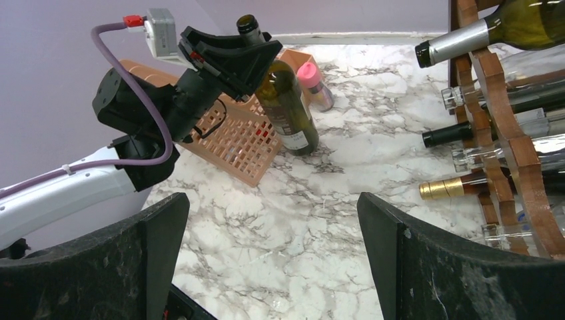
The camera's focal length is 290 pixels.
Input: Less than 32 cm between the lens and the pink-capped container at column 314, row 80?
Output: No
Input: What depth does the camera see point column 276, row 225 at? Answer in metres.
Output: 0.617 m
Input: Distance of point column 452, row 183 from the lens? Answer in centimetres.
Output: 44.7 cm
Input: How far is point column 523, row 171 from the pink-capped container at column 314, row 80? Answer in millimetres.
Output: 410 mm
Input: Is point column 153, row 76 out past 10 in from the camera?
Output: Yes
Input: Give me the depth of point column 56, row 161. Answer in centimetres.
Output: 68.4 cm
